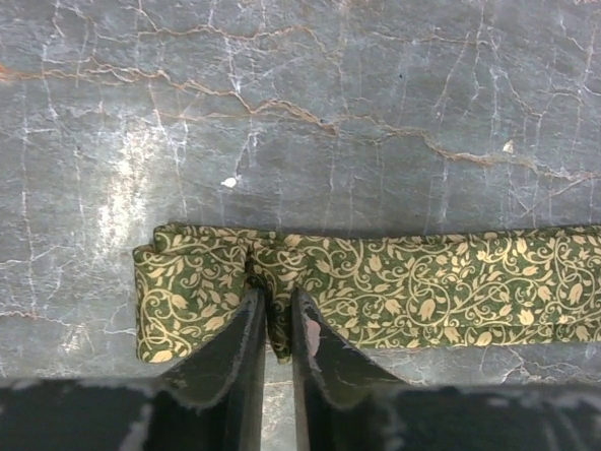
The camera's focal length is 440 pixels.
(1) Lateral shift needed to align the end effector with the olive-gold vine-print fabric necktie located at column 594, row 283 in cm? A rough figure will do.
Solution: Right: 12 cm.
